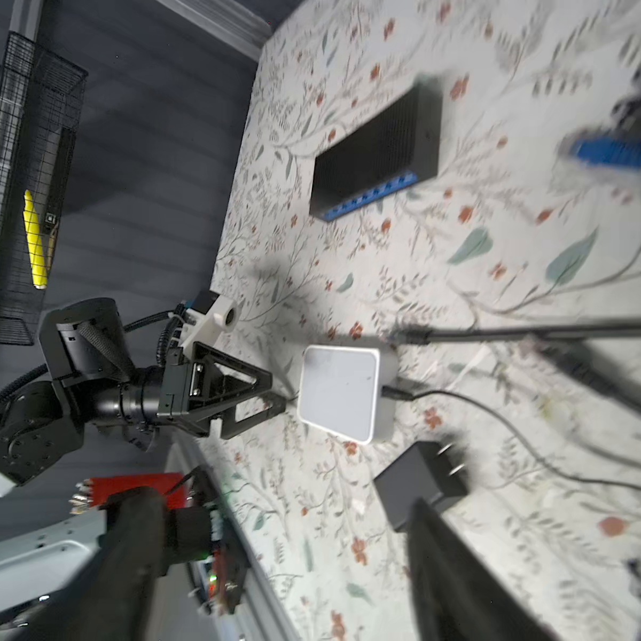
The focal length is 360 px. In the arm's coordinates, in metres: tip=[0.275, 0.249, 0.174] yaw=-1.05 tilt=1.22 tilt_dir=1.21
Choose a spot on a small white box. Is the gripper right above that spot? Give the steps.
Small white box: pixel (343, 377)
Where the gripper would land: (583, 484)
Offset right in the picture ≈ -0.148 m
Offset up in the picture ≈ 0.071 m
Picture right, in the arm's axes = (cos(yaw), sin(yaw)) = (cos(-1.05), sin(-1.05)) = (0.498, -0.867)
Picture up, in the arm's axes = (-sin(yaw), cos(yaw)) = (0.867, 0.498)
Move = offset right * picture right + offset up * picture up = -0.148 * (0.498, -0.867) + 0.071 * (0.867, 0.498) = (-0.012, 0.164) m
New position = tip + move = (0.275, 0.249) + (-0.012, 0.164) = (0.263, 0.413) m
Distance to move = sqrt((-0.012)^2 + 0.164^2) = 0.164 m
Lined up (within 0.02 m)? 0.164 >= 0.02, so no
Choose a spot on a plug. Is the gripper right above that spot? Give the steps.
Plug: pixel (422, 475)
Where the gripper would land: (583, 484)
Offset right in the picture ≈ -0.074 m
Offset up in the picture ≈ 0.002 m
Picture right, in the arm's axes = (cos(yaw), sin(yaw)) = (cos(-1.05), sin(-1.05)) = (0.498, -0.867)
Picture up, in the arm's axes = (-sin(yaw), cos(yaw)) = (0.867, 0.498)
Move = offset right * picture right + offset up * picture up = -0.074 * (0.498, -0.867) + 0.002 * (0.867, 0.498) = (-0.035, 0.065) m
New position = tip + move = (0.275, 0.249) + (-0.035, 0.065) = (0.240, 0.314) m
Distance to move = sqrt((-0.035)^2 + 0.065^2) = 0.074 m
Lined up (within 0.02 m)? 0.074 >= 0.02, so no
